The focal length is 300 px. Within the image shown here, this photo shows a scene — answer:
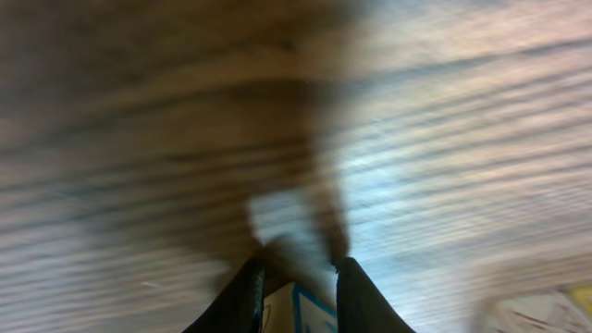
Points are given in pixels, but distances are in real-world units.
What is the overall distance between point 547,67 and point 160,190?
0.101 meters

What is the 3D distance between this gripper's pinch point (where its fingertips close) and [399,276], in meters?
0.038

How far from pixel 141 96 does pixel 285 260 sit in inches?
2.45

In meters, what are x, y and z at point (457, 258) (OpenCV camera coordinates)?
(0.055, 0.031, 0.102)

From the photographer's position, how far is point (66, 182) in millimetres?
76

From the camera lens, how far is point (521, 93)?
0.074 metres

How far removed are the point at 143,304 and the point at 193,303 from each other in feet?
0.055

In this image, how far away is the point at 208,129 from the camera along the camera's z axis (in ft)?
0.237

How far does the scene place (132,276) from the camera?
0.095 meters

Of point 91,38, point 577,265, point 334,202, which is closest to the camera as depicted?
point 91,38

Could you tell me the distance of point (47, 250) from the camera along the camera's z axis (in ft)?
0.285

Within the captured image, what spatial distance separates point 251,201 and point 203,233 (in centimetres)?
1.8

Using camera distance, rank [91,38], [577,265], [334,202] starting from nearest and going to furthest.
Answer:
[91,38], [334,202], [577,265]

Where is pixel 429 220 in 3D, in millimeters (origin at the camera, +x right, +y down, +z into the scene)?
(41, 16, 92)

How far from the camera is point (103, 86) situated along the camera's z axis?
65mm

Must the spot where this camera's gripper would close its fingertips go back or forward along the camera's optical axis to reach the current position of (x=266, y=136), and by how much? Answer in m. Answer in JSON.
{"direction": "back", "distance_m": 0.021}

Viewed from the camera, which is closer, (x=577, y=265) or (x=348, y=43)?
(x=348, y=43)

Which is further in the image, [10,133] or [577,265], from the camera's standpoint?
[577,265]

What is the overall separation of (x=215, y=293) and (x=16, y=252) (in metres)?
0.059

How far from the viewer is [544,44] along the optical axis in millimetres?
68

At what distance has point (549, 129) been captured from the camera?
79 millimetres

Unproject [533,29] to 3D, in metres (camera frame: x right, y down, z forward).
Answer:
(0.053, -0.031, 0.066)

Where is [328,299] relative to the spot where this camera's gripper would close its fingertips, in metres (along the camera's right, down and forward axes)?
(0.012, 0.013, 0.012)

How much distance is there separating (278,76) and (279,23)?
0.43 inches

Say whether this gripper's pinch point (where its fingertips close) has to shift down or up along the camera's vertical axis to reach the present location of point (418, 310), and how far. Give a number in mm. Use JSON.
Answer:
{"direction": "down", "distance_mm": 22}

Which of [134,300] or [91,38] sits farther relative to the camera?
[134,300]

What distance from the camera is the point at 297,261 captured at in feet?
0.317
